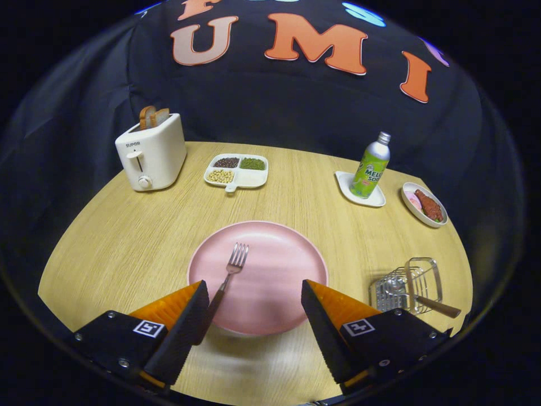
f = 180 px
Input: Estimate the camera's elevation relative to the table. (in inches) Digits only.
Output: 10.7
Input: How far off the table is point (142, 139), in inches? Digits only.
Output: 6.3
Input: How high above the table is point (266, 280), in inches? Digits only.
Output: 0.0
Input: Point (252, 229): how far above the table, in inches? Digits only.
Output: 0.6
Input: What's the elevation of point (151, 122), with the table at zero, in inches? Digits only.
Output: 7.2
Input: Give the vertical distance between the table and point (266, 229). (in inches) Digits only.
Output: 0.6
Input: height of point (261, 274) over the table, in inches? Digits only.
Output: 0.0
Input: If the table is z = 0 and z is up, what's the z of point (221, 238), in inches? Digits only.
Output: 0.8
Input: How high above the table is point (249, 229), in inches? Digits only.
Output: 0.7
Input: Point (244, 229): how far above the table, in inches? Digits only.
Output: 0.7
